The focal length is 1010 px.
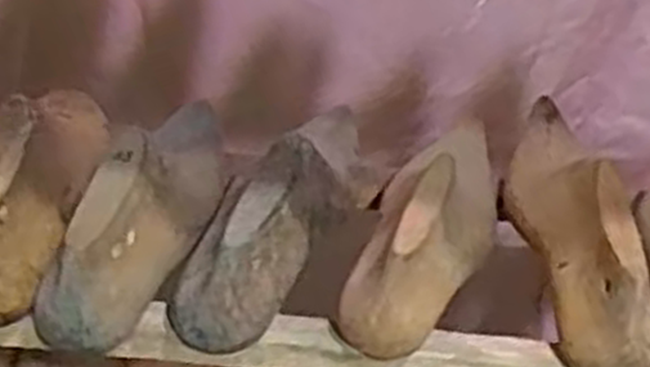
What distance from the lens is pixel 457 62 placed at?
93.1 cm

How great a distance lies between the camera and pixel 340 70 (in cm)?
93.3

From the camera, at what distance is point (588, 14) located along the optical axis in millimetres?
919

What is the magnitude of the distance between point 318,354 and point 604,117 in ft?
1.820

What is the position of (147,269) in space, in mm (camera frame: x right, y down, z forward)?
(-97, 47, 549)

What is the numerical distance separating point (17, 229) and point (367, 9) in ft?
1.444

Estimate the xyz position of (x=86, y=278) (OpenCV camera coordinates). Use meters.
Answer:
(-0.119, 0.047, 0.498)

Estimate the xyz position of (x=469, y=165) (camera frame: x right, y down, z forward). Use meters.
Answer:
(0.090, -0.011, 0.631)

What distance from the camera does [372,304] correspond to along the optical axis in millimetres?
521

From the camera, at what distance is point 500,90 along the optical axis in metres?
0.954

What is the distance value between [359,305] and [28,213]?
18.8 centimetres

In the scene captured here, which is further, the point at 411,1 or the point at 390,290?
the point at 411,1

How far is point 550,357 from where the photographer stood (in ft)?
1.805

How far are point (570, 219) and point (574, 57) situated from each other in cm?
39.2

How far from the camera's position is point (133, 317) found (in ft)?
1.765

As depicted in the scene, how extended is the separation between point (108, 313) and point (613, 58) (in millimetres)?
616

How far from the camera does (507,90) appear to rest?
37.58 inches

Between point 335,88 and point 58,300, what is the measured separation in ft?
1.622

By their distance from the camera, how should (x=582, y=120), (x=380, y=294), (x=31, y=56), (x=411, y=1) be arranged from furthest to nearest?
(x=582, y=120) > (x=411, y=1) > (x=31, y=56) > (x=380, y=294)

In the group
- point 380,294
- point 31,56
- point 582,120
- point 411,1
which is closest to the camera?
point 380,294

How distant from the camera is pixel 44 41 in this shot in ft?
2.588

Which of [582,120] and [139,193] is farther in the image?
[582,120]

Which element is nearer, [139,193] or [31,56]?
[139,193]
